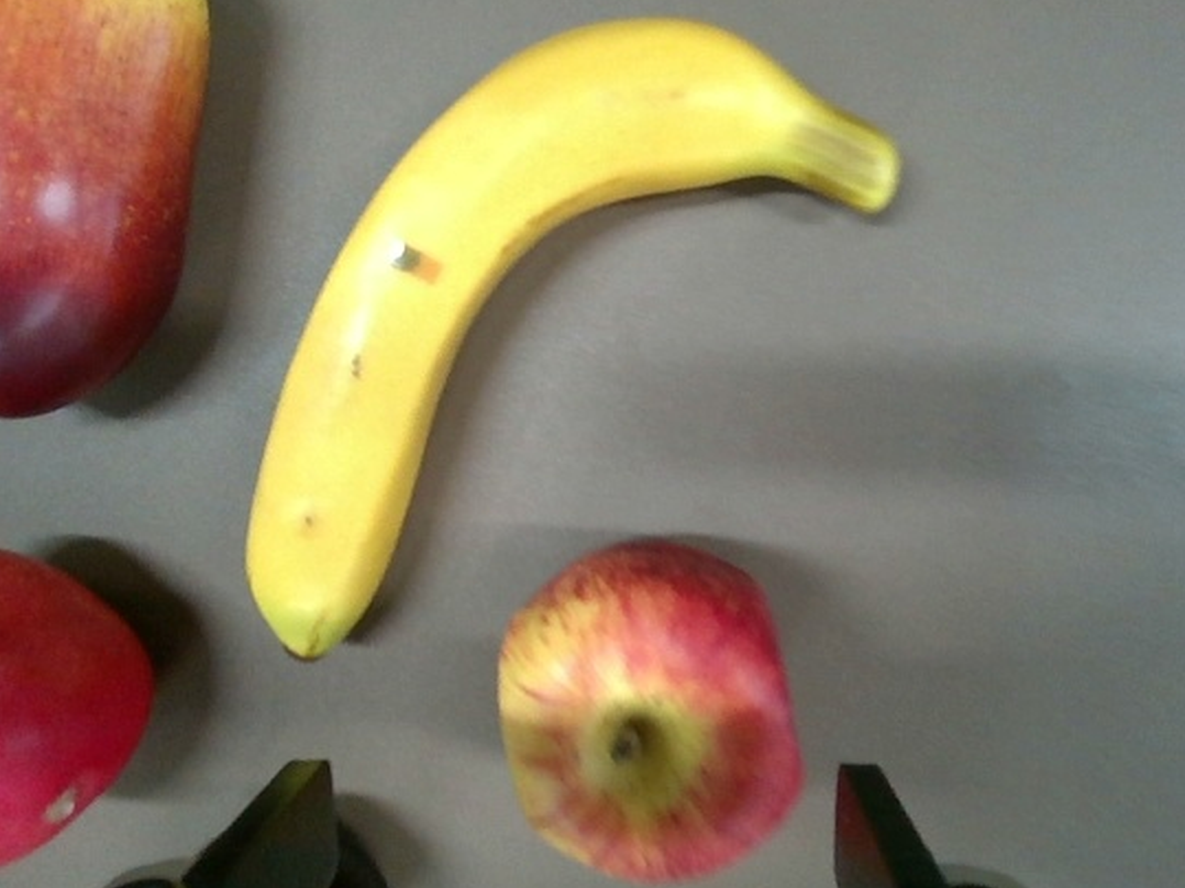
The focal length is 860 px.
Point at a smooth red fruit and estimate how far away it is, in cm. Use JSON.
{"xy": [16, 711], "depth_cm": 19.1}
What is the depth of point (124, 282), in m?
0.197
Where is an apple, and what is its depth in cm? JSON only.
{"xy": [651, 711], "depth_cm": 17.0}
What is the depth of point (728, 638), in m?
0.171
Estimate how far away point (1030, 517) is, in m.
0.218
